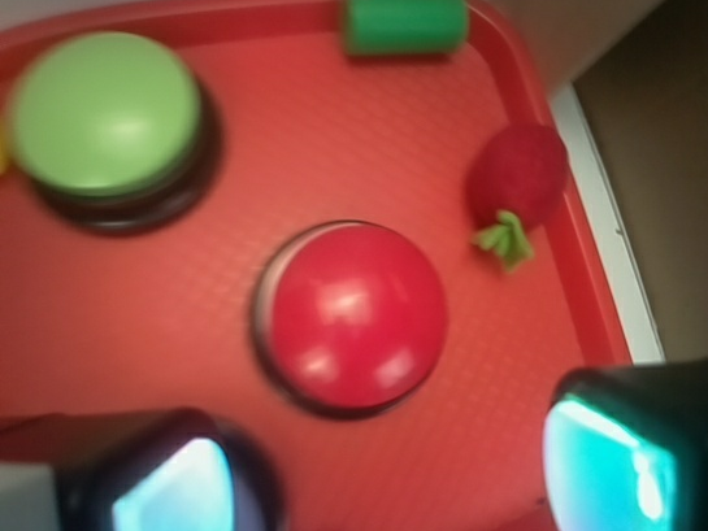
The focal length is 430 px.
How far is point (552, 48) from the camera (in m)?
0.223
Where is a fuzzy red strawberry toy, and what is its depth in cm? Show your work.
Pixel: (517, 175)
Endpoints: (485, 250), (542, 125)
Size in pixels = √((542 − 485)² + (250 − 125)²) = 137 px
Physical size ≈ 6.5 cm
Distance from the camera = focal length × physical size ÷ size in pixels = 430 × 6.5 ÷ 137 = 20.4 cm
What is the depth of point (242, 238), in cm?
19.4
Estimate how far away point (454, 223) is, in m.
0.223
